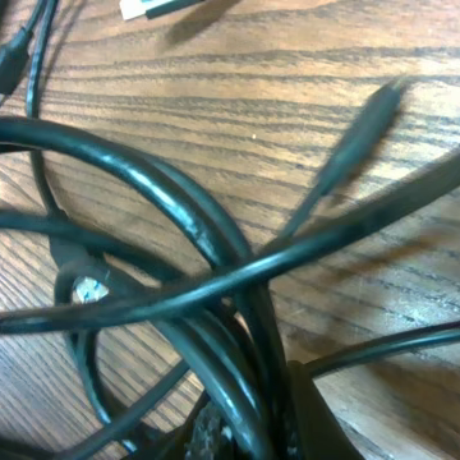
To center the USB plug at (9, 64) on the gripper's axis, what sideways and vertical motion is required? left 0.134 meters / up 0.060 meters
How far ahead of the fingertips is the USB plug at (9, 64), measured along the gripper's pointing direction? 0.149 meters
